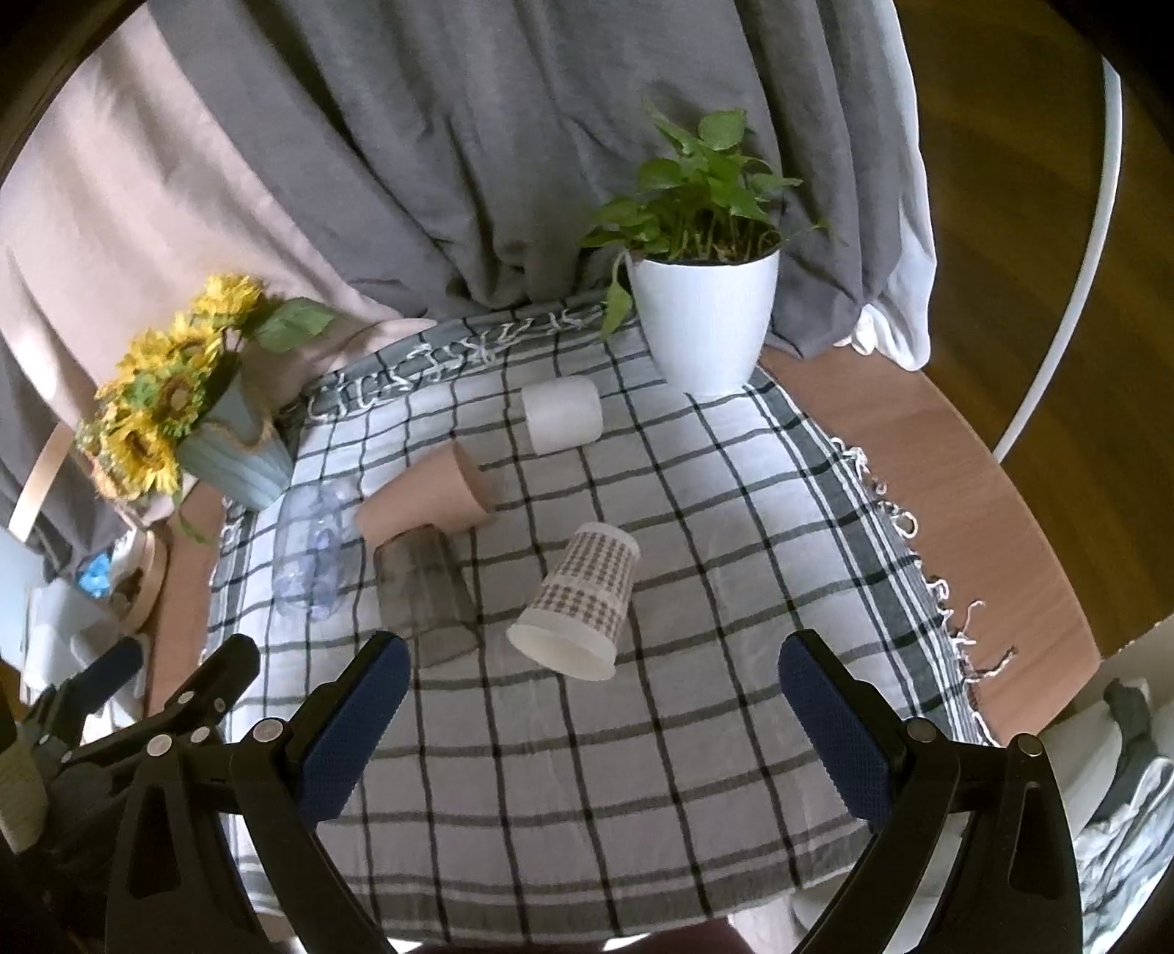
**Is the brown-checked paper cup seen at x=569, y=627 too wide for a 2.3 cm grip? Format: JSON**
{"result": true}

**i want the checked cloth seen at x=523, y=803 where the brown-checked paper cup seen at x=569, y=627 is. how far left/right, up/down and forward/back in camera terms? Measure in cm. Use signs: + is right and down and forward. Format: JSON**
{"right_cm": 3.3, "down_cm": -13.1, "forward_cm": 0.2}

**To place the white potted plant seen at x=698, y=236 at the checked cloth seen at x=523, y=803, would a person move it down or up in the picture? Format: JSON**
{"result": "down"}

